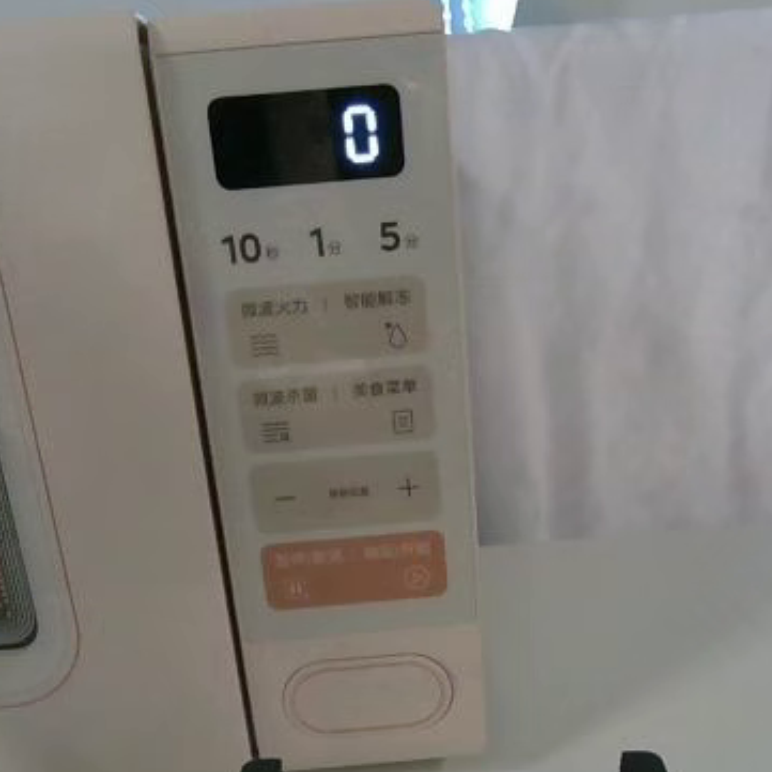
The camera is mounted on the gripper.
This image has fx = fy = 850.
<question>i need the depth for the control panel located at (338, 328)
Give it in centimetres.</question>
<answer>24.5 centimetres</answer>
<question>How big is the wide blank cream button located at (373, 696) along its longest side? Give it in centimetres.</question>
<answer>5.8 centimetres</answer>
<question>Guess how far the wide blank cream button located at (373, 696) is from the lens. Give it in centimetres.</question>
<answer>28.5 centimetres</answer>
